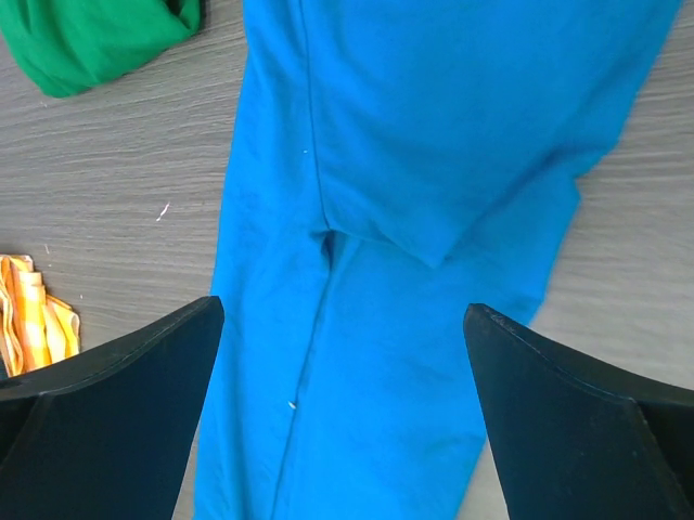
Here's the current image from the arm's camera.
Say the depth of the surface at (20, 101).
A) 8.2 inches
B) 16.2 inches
B)

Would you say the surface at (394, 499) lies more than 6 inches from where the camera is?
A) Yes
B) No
A)

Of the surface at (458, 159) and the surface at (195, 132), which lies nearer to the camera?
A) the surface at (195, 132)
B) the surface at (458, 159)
B)

